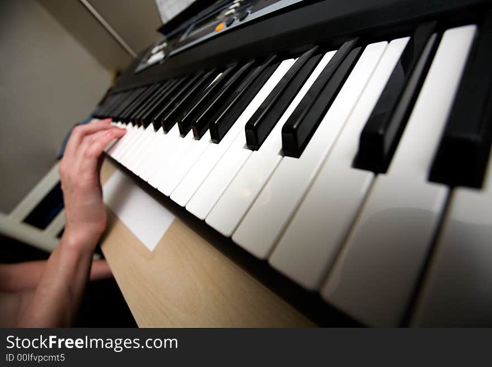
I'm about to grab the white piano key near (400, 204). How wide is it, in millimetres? 28 mm.
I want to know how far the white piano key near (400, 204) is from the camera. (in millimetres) 93 mm.
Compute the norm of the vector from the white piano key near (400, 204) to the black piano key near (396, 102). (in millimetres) 41 mm.
